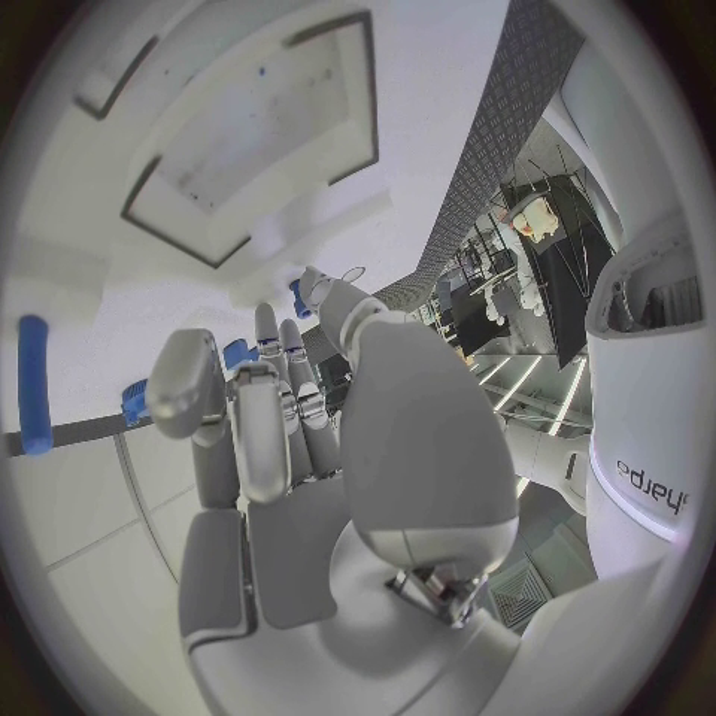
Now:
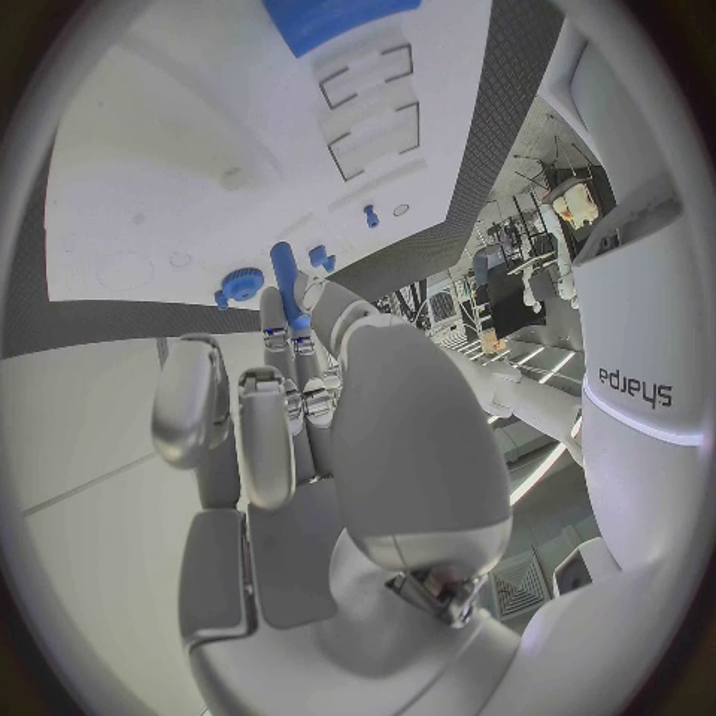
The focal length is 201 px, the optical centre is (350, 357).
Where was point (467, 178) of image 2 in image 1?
[449, 216]
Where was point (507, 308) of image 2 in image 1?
[472, 325]
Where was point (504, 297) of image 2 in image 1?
[468, 316]
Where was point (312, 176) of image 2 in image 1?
[177, 264]
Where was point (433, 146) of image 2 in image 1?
[405, 170]
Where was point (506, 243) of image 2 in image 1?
[467, 265]
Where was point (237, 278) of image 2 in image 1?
[139, 396]
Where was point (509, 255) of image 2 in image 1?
[470, 276]
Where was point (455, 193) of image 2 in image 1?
[430, 237]
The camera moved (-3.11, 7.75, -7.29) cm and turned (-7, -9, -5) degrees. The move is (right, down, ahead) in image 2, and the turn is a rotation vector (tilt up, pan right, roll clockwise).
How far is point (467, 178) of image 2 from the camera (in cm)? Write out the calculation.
Match in image 1: (449, 216)
Lens distortion: too large to triangulate
Depth ≈ 20.0 cm
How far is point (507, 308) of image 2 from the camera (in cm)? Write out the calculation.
Match in image 1: (472, 325)
Lens distortion: too large to triangulate
Depth ≈ 244.9 cm
